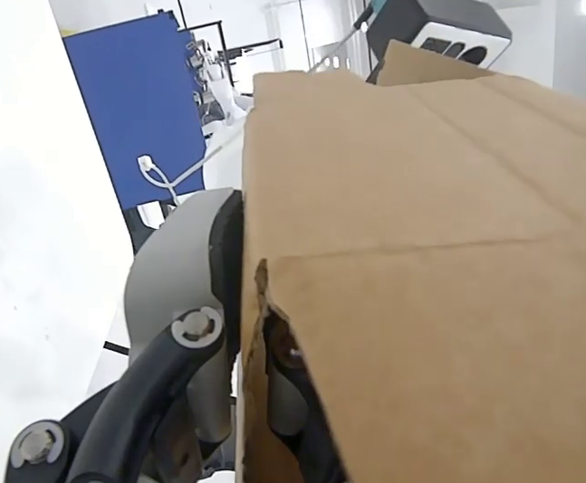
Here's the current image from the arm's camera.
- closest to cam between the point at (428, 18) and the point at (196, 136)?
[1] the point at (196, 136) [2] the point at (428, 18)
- 2
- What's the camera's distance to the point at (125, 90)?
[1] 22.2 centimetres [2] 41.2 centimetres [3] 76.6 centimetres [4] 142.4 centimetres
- 4
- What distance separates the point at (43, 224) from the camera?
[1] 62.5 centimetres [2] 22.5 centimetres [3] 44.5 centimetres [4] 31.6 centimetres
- 3
